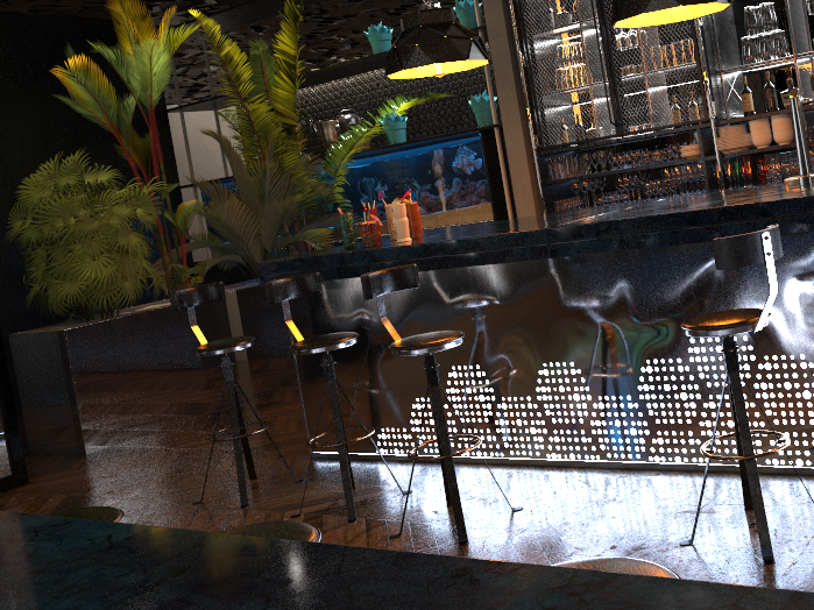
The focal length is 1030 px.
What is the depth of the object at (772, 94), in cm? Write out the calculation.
Endpoints: (768, 72), (773, 111)
True size: about 28.6 cm
Apparent size = sqrt((773 - 768)^2 + (111 - 72)^2) = 39 px
Depth = focal length * true size / apparent size = 1030 * 28.6 / 39 = 755.3 cm
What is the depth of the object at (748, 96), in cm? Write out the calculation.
Endpoints: (746, 77), (752, 114)
True size: about 27.7 cm
Apparent size = sqrt((752 - 746)^2 + (114 - 77)^2) = 37 px
Depth = focal length * true size / apparent size = 1030 * 27.7 / 37 = 771.1 cm
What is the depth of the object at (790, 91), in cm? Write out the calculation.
Endpoints: (789, 69), (786, 108)
True size: about 27.4 cm
Apparent size = sqrt((789 - 786)^2 + (108 - 69)^2) = 39 px
Depth = focal length * true size / apparent size = 1030 * 27.4 / 39 = 723.6 cm
